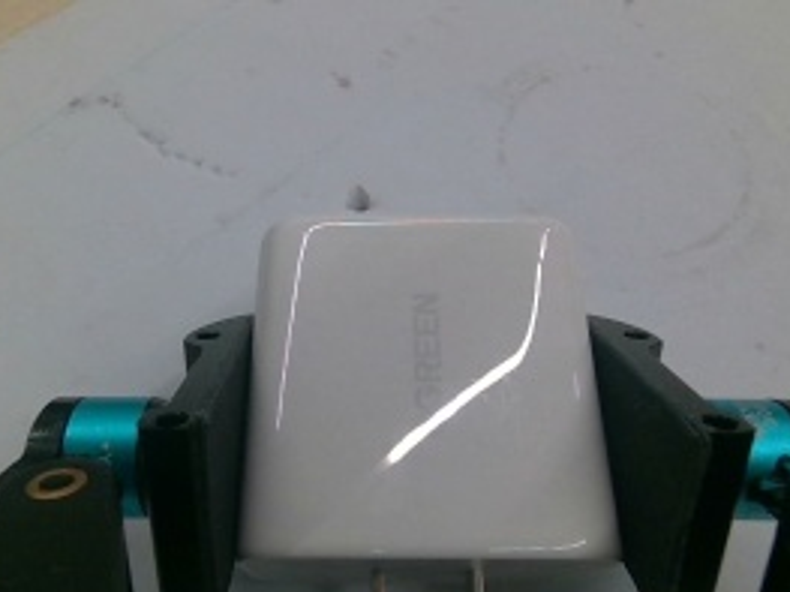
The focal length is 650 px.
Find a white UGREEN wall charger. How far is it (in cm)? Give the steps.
Pixel: (425, 443)
Opposite edges: (429, 220), (429, 566)
Apparent span = 566 - 220 = 346 px
True span ≈ 4.3 cm
Distance from the camera = focal length · true span / apparent span = 650 · 4.3 / 346 = 8.1 cm
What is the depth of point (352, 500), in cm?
7.3
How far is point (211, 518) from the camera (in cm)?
6.7
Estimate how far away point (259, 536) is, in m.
0.072
